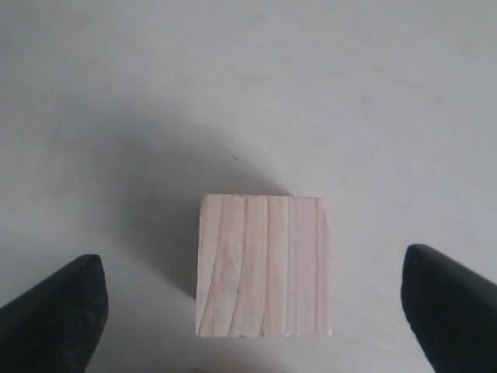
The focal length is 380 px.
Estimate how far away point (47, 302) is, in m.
0.09
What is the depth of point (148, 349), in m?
0.22
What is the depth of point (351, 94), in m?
0.25
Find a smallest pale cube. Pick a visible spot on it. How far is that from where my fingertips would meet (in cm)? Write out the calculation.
Where the fingertips would meet: pixel (252, 278), depth: about 12.0 cm
Smallest pale cube: pixel (262, 284), depth: about 16.9 cm
Ahead = object depth - fingertip depth = 16.9 - 12.0 = 4.9 cm
Right of the fingertips: about 0.5 cm
Down from the fingertips: about 1.6 cm
Total distance = sqrt(ahead^2 + right^2 + down^2) = sqrt(4.9^2 + 0.5^2 + 1.6^2) = 5.2 cm
